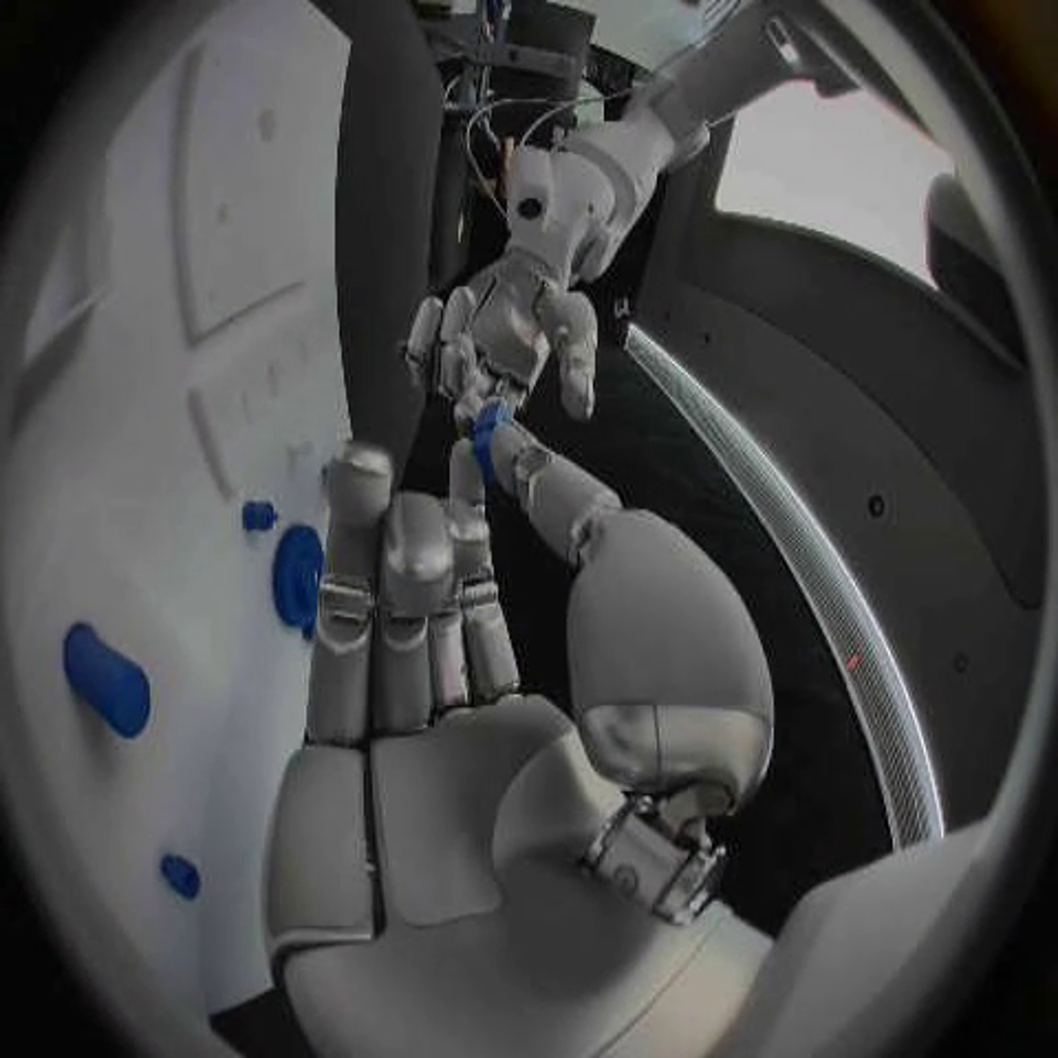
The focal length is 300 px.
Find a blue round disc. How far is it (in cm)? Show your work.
Pixel: (298, 578)
Edge pixels: (289, 627), (303, 524)
Span in the image = √((303 − 289)² + (627 − 524)²) = 104 px
Real span ≈ 6.0 cm
Distance from the camera = focal length × real span / span in the image = 300 × 6.0 / 104 = 17.3 cm
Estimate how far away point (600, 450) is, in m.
1.402
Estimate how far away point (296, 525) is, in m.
0.181
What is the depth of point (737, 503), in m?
1.408
